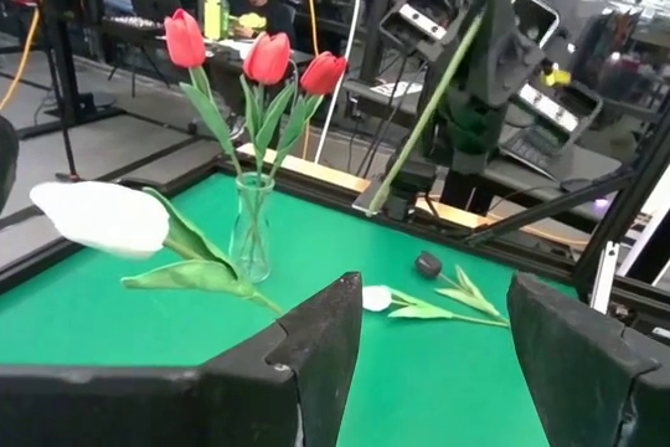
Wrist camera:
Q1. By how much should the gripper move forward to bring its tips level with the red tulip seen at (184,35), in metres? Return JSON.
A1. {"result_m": 0.286}

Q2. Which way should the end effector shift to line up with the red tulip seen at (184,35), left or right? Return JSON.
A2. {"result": "left"}

